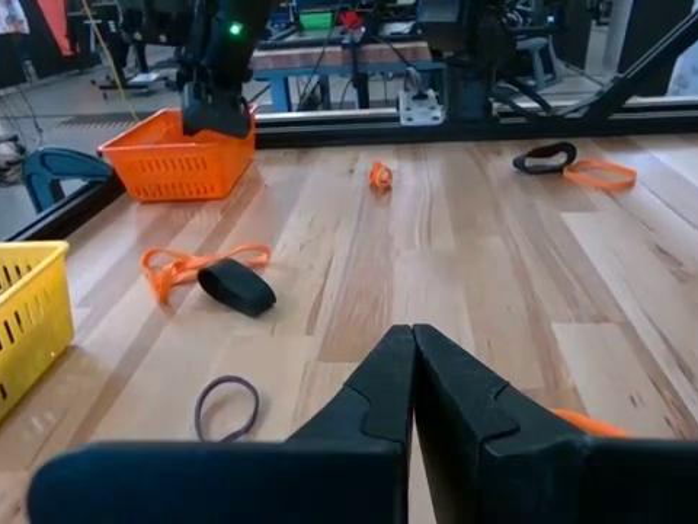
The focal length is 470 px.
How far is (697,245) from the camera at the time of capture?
31.2cm

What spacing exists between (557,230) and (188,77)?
321 mm

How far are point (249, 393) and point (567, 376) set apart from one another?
0.506 feet

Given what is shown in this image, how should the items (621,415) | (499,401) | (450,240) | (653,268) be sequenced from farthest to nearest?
(450,240) > (653,268) > (621,415) > (499,401)

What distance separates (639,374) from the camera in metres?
0.217

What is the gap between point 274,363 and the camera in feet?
0.814

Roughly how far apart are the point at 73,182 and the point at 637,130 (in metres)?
0.613

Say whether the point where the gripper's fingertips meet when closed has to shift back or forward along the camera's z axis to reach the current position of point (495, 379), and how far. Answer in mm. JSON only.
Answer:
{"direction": "back", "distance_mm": 34}

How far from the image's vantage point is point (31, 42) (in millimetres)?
4819

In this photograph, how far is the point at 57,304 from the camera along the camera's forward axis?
0.847 feet

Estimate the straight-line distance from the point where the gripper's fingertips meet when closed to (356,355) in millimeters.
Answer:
142

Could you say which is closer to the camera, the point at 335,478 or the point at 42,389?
the point at 335,478

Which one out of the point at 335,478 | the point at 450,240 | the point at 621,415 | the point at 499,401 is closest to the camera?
the point at 335,478

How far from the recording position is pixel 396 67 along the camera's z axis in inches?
59.17

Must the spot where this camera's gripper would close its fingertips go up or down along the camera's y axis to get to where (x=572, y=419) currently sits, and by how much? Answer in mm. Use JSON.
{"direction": "down", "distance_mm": 48}

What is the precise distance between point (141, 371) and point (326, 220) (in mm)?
192

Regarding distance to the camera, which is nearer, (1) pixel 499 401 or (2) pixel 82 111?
(1) pixel 499 401

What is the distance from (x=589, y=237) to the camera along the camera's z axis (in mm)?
333

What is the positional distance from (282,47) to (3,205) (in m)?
2.296

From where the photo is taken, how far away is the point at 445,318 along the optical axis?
0.881 ft

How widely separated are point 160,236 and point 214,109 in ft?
0.368

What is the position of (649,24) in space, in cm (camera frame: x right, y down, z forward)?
(216.0, -171.1, 326.2)

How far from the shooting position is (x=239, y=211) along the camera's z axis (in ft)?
1.384

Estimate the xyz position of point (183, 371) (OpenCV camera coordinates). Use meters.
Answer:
(-0.086, 0.057, 0.249)

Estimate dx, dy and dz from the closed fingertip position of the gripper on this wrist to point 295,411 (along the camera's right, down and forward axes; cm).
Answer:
(-4.0, 4.9, 10.9)

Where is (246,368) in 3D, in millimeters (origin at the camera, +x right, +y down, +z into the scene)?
(-53, 55, 246)

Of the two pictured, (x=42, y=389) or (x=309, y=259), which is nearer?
(x=42, y=389)
